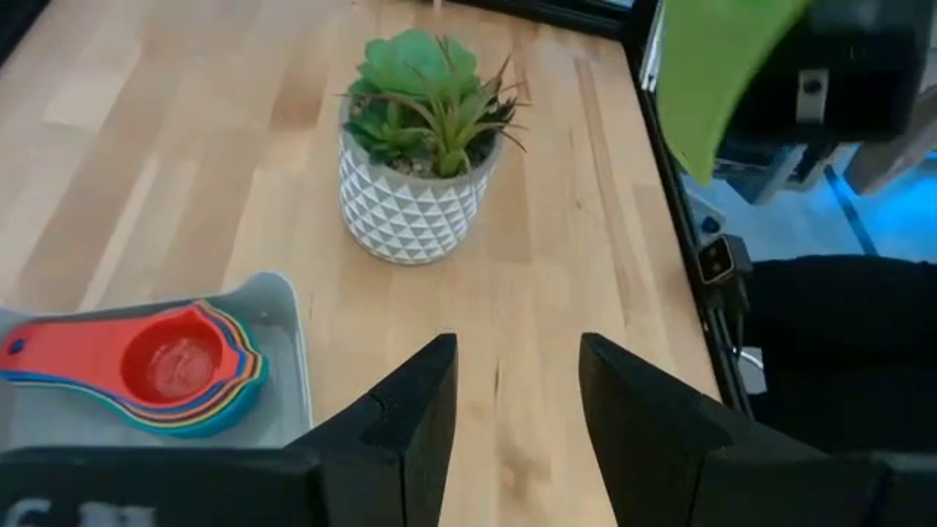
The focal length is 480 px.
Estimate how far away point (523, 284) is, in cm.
47.5
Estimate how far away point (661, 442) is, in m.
0.07
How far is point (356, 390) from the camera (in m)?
0.38
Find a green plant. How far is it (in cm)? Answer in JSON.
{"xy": [431, 116], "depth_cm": 33.0}
